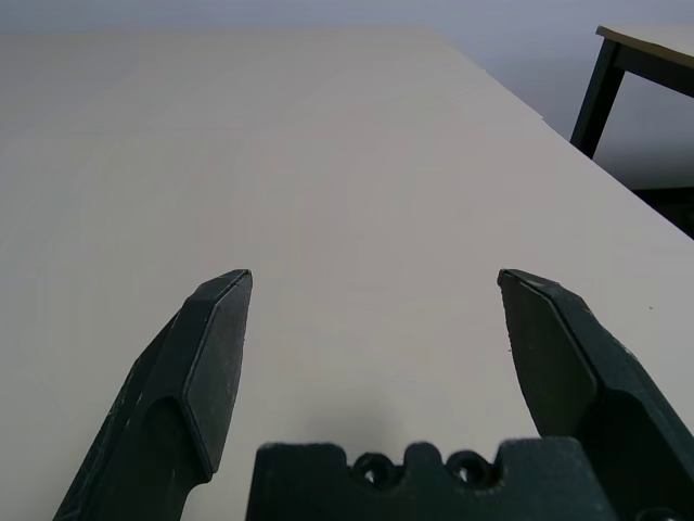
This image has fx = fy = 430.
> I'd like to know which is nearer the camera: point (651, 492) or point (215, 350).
point (651, 492)
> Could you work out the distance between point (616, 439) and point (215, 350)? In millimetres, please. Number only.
80
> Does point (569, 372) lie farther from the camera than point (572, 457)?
yes
